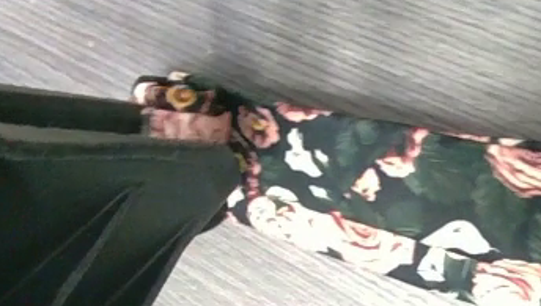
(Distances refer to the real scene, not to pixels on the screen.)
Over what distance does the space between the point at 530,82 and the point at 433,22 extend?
1.09 inches

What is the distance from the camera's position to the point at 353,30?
181mm

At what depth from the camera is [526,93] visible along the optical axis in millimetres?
152

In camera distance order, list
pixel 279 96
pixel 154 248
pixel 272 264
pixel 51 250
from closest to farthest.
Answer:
pixel 51 250 < pixel 154 248 < pixel 279 96 < pixel 272 264

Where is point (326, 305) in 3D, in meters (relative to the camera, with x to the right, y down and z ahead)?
(0.019, 0.053, 0.230)

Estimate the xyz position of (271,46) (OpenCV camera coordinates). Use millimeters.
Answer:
(1, -30, 203)

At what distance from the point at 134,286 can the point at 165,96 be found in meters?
0.073

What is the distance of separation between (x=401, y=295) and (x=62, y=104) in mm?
112

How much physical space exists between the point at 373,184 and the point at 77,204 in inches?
2.87

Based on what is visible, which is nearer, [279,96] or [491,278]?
[491,278]

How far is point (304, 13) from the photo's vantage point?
19.0 centimetres

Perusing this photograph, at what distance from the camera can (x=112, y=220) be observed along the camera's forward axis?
0.524 ft

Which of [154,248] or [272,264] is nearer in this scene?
[154,248]

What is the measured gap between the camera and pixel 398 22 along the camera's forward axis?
0.557 ft

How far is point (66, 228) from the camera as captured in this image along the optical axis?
0.154 meters

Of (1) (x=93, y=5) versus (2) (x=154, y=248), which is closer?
(2) (x=154, y=248)

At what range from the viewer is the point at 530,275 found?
0.159 m

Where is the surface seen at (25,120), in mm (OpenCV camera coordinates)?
(-63, -8, 191)

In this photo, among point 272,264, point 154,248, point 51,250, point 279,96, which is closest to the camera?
point 51,250

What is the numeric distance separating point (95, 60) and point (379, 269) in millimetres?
137

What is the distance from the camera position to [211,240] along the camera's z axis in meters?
0.262

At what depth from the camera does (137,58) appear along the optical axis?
250 mm

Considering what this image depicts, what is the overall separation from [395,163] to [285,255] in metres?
0.076
